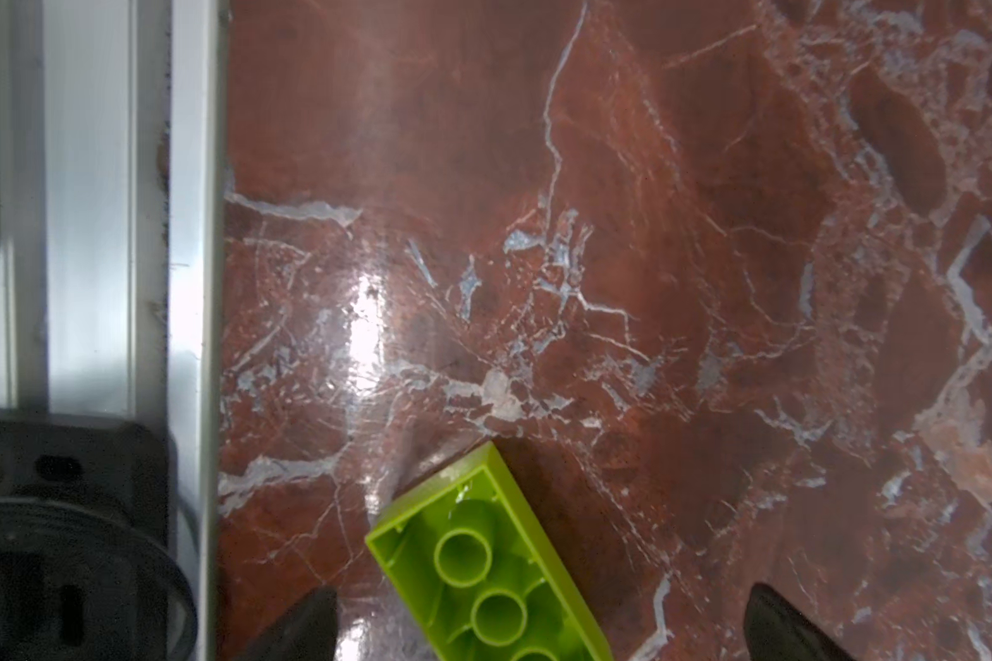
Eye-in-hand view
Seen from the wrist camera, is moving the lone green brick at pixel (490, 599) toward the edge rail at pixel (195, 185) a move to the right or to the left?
Left.
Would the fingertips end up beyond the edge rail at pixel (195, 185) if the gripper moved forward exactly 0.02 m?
No.
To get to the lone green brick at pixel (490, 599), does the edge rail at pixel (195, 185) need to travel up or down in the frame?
Down.
